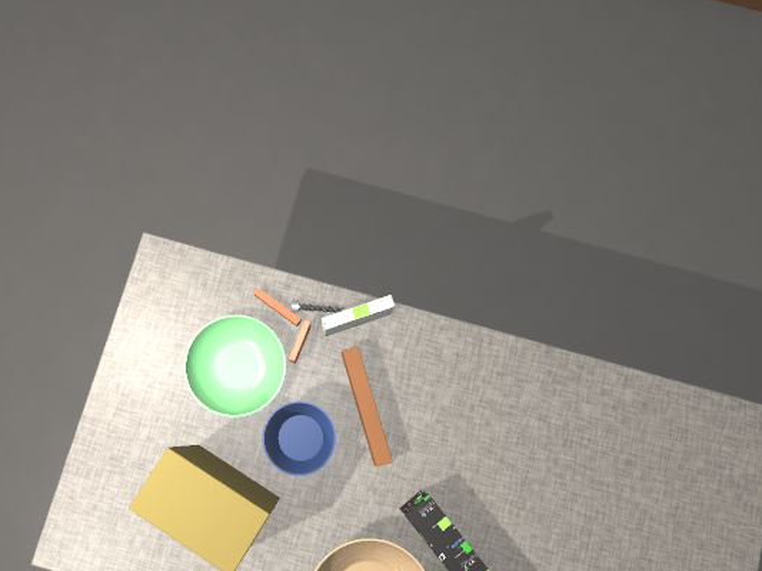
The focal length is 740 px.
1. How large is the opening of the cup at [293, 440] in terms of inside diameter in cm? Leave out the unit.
9.4
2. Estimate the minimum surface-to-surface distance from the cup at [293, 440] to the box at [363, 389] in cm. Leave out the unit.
4.4
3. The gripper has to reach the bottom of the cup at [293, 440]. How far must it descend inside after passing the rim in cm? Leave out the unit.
7.7
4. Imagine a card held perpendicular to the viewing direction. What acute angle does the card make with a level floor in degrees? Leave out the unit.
12
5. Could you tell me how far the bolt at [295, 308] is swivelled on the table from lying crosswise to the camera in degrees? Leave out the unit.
4
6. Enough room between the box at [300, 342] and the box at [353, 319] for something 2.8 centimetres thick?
No
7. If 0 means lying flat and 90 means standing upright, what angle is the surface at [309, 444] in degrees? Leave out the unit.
0
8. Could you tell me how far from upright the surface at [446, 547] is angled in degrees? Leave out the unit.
90
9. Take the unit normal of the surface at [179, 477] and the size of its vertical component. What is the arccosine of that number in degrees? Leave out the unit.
0
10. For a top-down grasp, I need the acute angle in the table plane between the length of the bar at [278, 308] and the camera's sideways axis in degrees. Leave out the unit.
35
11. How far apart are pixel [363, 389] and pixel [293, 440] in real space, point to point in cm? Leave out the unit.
12.9
